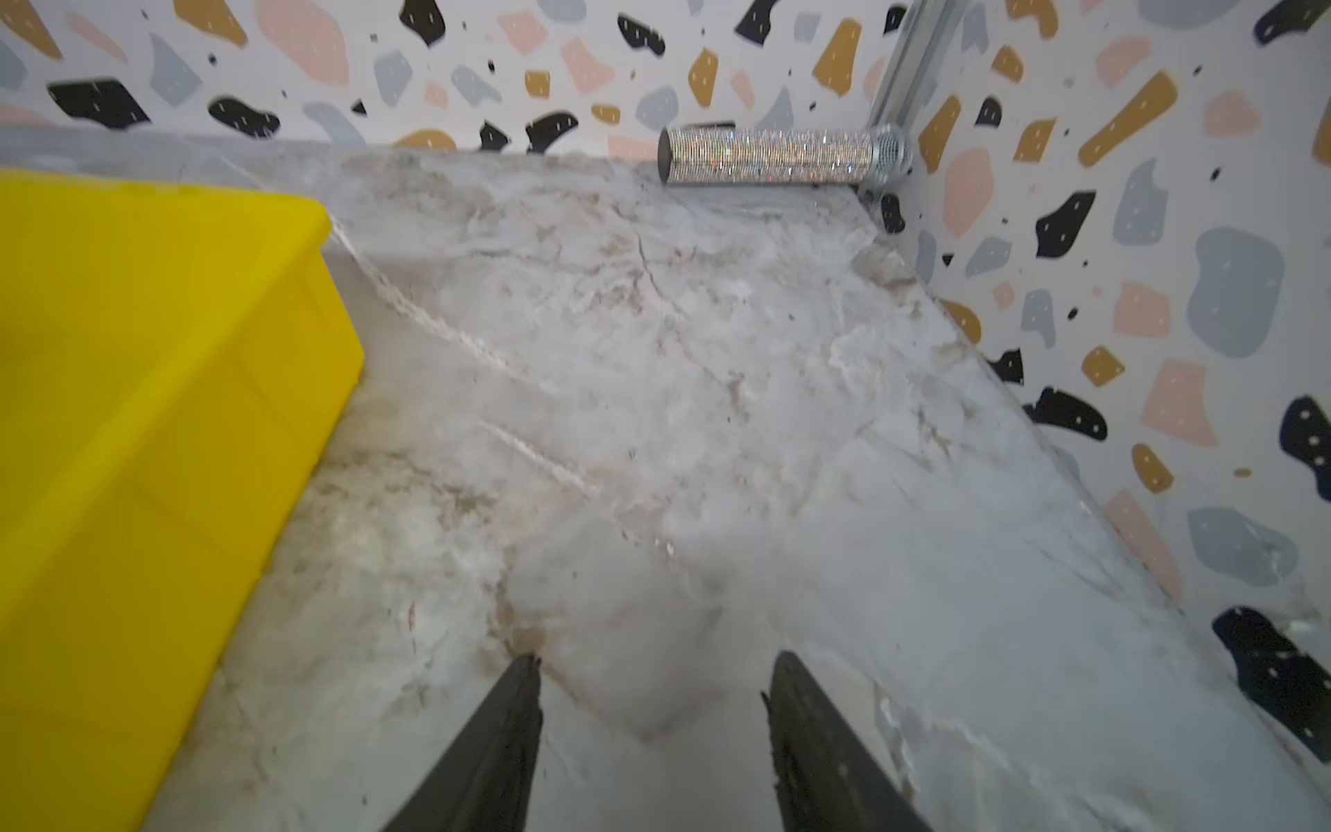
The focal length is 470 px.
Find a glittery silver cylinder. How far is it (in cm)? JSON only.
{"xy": [699, 154], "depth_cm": 37.4}
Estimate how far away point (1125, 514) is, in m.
0.281
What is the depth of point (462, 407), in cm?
22.7
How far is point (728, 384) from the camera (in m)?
0.257
